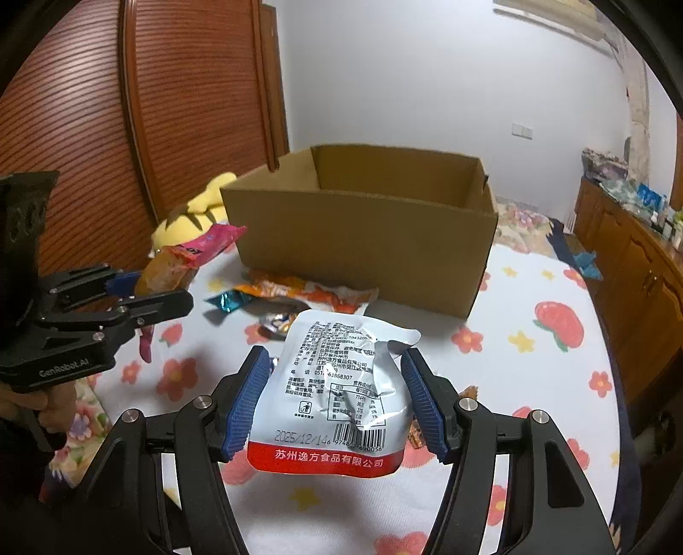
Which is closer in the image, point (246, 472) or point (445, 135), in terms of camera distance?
point (246, 472)

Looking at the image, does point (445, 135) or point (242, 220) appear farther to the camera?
point (445, 135)

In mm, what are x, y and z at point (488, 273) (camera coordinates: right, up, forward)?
(207, 12, 308)

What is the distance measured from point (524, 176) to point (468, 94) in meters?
0.751

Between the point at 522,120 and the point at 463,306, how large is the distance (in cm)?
198.9

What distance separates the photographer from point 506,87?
45.78 inches

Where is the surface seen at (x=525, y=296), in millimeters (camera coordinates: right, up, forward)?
(241, -17, 268)

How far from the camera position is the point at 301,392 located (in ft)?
0.321

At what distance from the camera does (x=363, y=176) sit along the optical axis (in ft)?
1.440

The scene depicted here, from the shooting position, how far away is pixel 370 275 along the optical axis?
0.894ft

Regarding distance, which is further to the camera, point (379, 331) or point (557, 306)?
point (557, 306)

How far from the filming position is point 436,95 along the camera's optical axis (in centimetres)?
145.3

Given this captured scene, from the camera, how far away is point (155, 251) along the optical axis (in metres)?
0.628

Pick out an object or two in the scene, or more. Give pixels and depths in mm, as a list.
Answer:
- box [363,238]: 246 mm
- white snack packet [341,392]: 97 mm
- pink packet [201,248]: 154 mm

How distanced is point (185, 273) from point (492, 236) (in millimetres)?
232

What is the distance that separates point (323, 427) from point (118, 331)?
0.114 metres

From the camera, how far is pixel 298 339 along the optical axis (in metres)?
0.120

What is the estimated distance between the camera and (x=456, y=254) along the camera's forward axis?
21.3cm
